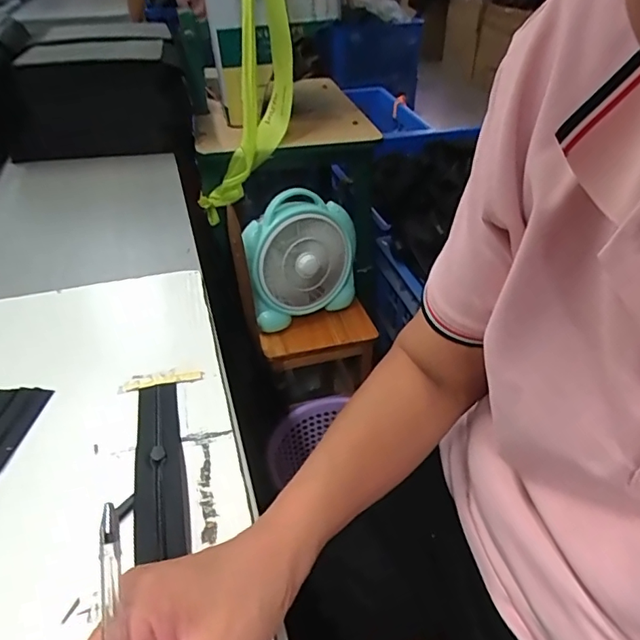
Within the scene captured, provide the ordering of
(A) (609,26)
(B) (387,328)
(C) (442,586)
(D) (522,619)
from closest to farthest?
(A) (609,26), (D) (522,619), (C) (442,586), (B) (387,328)

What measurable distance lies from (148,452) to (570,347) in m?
0.291

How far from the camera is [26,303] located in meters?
0.547

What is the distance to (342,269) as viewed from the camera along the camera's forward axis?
3.304 ft

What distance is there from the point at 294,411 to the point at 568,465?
2.549 feet

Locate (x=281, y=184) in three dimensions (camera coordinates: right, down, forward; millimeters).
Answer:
(-73, -256, 976)

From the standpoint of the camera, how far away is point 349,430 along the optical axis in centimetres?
35.2

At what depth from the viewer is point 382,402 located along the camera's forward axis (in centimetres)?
38.0

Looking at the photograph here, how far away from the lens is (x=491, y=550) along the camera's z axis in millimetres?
378

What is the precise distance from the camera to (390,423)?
0.372 meters

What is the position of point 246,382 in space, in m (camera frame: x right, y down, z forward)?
(-0.189, 0.160, 1.322)

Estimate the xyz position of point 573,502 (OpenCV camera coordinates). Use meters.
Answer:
(0.138, 0.099, 0.280)

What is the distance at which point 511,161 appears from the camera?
0.260 m

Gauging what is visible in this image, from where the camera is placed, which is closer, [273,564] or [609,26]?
[609,26]

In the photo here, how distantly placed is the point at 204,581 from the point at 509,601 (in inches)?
9.00

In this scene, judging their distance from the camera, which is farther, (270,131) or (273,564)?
(270,131)

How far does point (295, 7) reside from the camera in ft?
2.930

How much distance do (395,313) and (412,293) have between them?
0.145 meters

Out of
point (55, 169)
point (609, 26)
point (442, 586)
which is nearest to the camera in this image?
point (609, 26)

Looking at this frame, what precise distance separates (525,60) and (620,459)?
0.199 m

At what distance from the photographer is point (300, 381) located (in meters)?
1.382

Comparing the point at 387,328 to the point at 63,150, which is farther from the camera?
the point at 387,328

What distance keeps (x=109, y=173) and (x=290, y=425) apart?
56.3 centimetres
